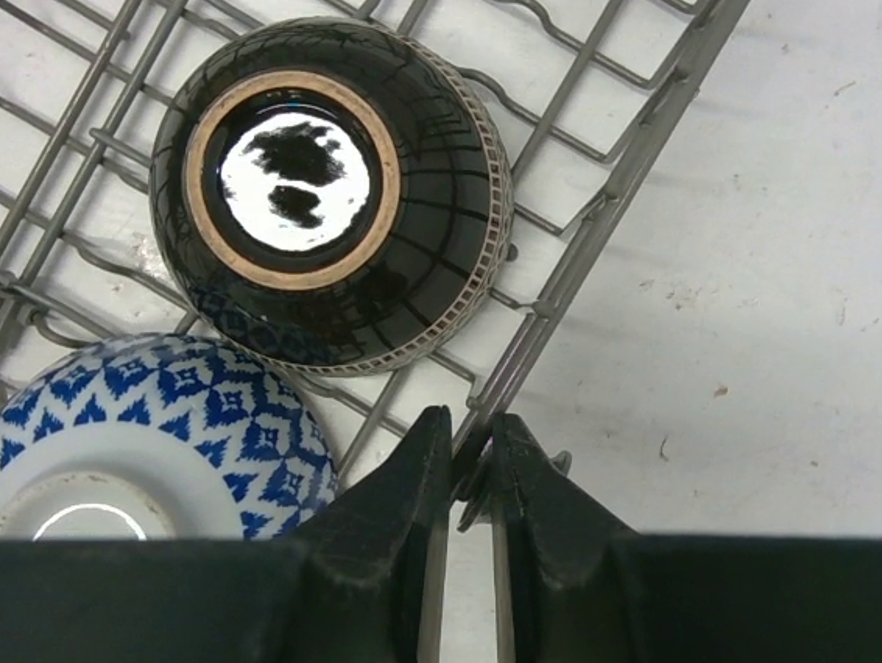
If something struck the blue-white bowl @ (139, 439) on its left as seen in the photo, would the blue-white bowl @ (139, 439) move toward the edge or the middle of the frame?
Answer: the middle
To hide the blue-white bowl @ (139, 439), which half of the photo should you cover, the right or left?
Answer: left
